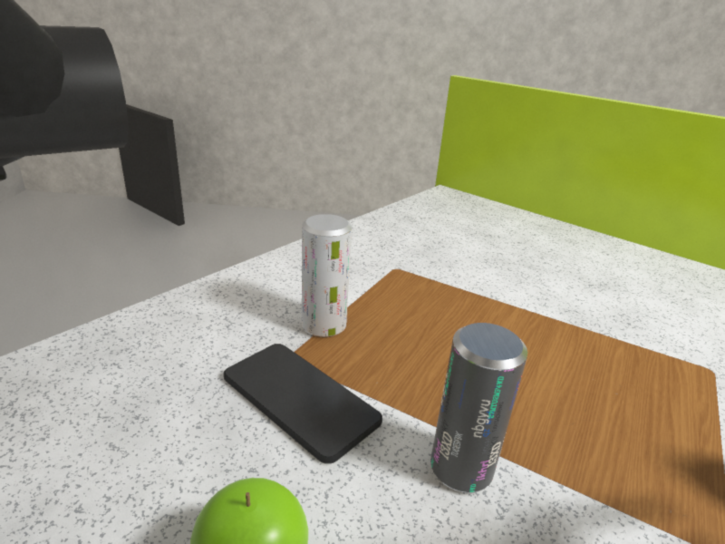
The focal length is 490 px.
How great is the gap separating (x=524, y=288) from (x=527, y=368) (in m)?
0.185

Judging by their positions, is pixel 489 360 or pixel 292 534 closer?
pixel 292 534

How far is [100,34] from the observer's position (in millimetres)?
393

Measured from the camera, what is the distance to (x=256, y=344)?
1.799 feet

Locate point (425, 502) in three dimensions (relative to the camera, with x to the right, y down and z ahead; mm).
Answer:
(49, 181, 387)

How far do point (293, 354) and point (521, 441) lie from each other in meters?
0.240

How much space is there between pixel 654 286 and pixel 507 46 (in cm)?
225.7

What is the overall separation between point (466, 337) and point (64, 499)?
12.71 inches

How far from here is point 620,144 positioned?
0.835 m

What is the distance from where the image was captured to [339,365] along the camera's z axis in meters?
0.525

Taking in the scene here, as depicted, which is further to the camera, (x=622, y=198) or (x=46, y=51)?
(x=622, y=198)

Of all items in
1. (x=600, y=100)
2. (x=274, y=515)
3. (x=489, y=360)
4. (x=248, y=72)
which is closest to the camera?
(x=274, y=515)

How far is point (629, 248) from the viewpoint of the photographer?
84.9cm

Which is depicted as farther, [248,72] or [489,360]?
[248,72]

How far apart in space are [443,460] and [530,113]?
729 millimetres

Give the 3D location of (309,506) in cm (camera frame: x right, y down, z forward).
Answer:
(-4.1, 17.9, 37.8)

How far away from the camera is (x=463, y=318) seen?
0.622 metres

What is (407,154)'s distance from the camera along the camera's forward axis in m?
2.898

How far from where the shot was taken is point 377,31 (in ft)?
8.515

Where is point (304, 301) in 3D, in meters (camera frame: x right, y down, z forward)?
(-0.066, 0.033, 0.554)

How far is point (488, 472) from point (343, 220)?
0.282 metres

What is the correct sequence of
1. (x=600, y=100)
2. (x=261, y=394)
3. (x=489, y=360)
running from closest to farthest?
(x=489, y=360)
(x=261, y=394)
(x=600, y=100)

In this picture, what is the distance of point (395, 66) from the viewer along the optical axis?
267.4 centimetres
